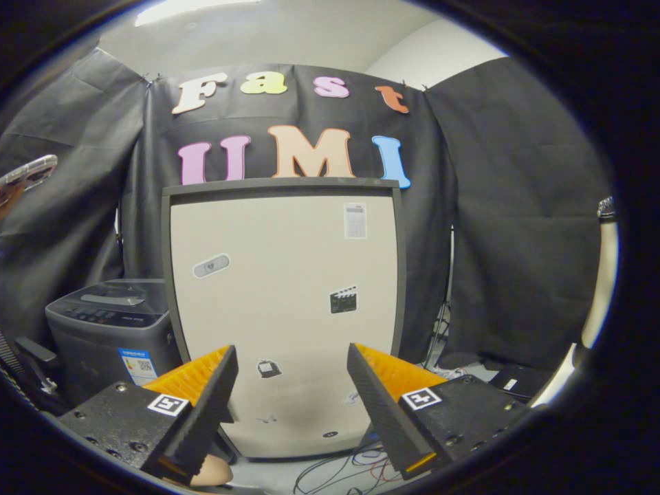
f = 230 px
Pixel x=329, y=368 has a depth from the camera of 312 millimetres.
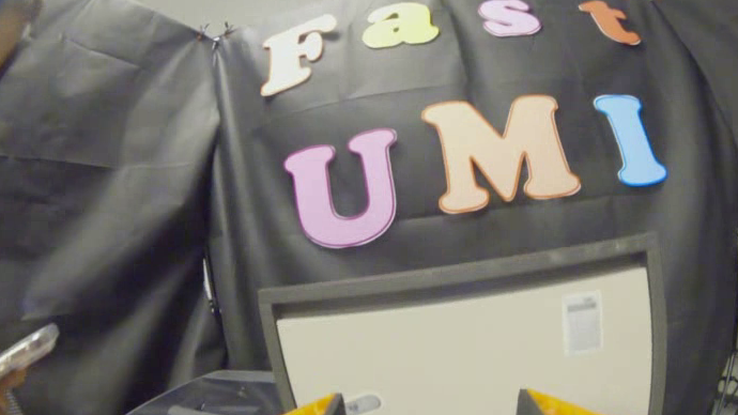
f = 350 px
The small white label at x=581, y=322 has a depth from the camera of 179 millimetres.
